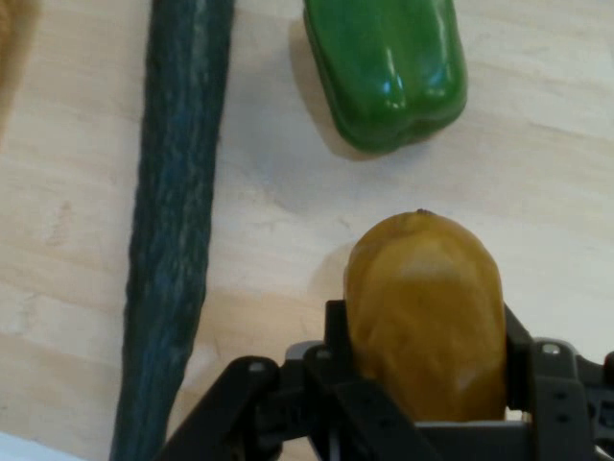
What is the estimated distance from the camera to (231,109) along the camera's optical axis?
31.2 cm

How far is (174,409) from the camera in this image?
0.290 m

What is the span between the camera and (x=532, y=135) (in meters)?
0.296

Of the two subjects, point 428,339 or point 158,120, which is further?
point 158,120

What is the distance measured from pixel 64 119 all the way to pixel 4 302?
10.2cm

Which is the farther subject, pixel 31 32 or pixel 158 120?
pixel 31 32

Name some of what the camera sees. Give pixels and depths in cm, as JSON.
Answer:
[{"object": "green bell pepper", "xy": [388, 68], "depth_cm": 24.4}, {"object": "long dark cucumber", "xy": [174, 241], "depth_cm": 27.4}]

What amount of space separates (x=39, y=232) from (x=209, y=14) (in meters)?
0.145

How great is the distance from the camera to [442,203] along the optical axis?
0.295 metres

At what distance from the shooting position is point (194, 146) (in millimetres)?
281

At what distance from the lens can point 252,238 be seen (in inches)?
11.84

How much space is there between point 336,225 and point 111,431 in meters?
0.153

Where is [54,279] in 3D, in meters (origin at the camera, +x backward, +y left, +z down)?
(-0.306, 0.133, 0.026)

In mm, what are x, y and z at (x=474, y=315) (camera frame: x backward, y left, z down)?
(-143, -41, 21)

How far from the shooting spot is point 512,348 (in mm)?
144

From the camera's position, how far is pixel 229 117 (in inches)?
12.25

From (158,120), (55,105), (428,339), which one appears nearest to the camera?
(428,339)

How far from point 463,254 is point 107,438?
0.222 metres
